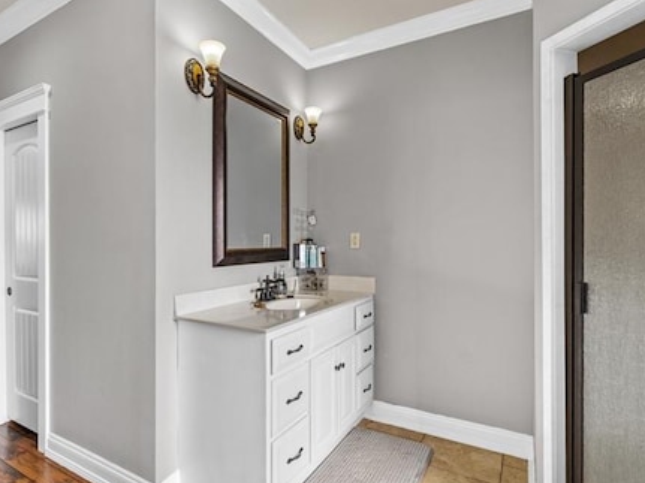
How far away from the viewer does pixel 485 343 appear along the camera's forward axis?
2626 mm

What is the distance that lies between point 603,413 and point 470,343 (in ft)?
3.29

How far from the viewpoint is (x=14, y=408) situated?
2.66 metres

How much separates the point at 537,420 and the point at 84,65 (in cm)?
275

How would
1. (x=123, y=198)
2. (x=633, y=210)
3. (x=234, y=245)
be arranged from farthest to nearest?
(x=234, y=245), (x=123, y=198), (x=633, y=210)

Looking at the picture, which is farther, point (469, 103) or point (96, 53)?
point (469, 103)

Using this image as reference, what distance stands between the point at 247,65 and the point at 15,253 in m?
1.92

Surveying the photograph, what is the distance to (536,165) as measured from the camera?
184cm

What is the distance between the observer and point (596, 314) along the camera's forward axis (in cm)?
169

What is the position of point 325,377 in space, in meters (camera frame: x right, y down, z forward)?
(0.01, 0.74, 2.30)

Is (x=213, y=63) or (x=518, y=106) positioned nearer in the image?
(x=213, y=63)

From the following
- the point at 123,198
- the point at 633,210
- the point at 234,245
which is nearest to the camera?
the point at 633,210

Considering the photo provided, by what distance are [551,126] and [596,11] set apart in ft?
1.34

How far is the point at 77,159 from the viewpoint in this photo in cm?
215

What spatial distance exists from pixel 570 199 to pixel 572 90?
1.41 feet

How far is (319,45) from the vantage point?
3.02 meters

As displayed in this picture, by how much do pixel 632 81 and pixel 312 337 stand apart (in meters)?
1.66

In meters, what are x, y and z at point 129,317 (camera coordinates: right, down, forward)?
(-0.93, 0.36, 1.95)

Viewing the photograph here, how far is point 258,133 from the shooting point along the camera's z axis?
8.60 ft

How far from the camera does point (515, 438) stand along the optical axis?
255 cm

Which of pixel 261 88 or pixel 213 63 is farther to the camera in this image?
pixel 261 88

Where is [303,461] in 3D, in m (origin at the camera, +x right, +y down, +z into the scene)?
(-0.10, 1.08, 2.09)

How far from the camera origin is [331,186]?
3.10m
